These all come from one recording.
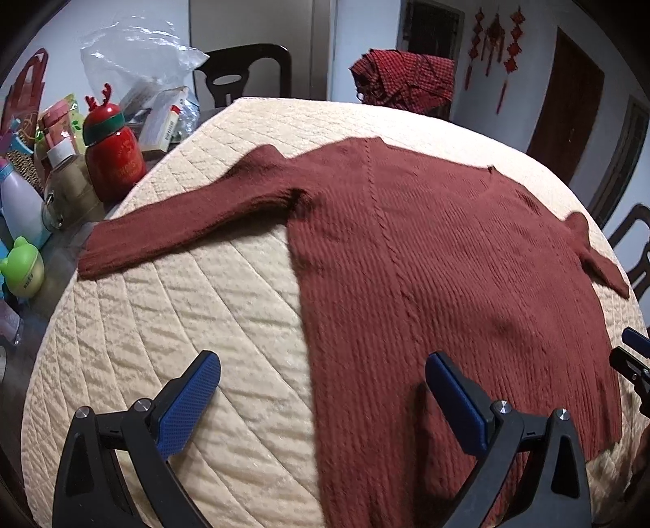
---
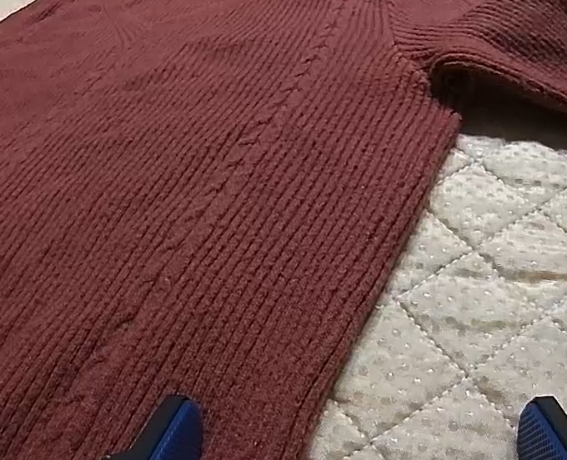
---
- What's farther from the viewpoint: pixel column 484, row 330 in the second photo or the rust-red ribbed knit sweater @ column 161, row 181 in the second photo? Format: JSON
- {"estimate": "rust-red ribbed knit sweater @ column 161, row 181 in the second photo"}
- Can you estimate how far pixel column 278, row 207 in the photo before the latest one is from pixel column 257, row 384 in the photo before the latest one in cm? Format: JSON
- {"estimate_cm": 12.4}
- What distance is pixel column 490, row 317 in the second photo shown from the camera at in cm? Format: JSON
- {"estimate_cm": 12.1}
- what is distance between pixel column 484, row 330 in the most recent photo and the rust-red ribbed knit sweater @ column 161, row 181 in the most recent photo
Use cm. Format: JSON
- {"estimate_cm": 11.2}
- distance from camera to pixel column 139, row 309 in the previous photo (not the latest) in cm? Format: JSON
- {"estimate_cm": 13.6}
